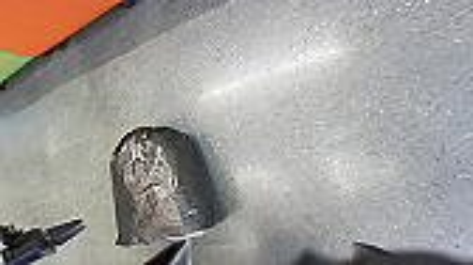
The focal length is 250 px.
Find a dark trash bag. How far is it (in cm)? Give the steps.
Location: (159, 176)
Endpoints: (113, 189), (205, 179)
Size in pixels = √((205 − 113)² + (189 − 179)²) = 93 px
True size ≈ 26.6 cm
Depth = focal length × true size / size in pixels = 250 × 26.6 / 93 = 71.5 cm
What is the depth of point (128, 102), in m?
0.98
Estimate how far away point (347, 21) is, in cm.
61.9
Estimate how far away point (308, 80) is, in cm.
65.9
